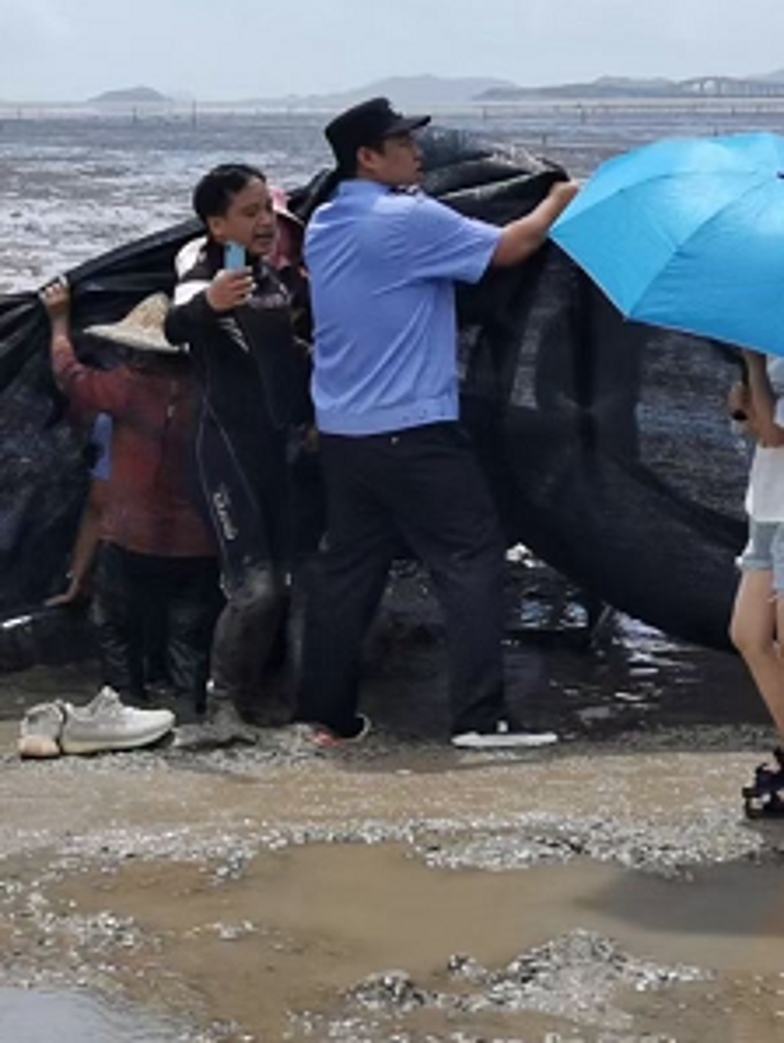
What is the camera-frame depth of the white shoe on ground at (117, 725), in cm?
774.2
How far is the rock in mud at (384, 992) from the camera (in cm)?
544.9
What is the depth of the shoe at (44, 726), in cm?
773.4
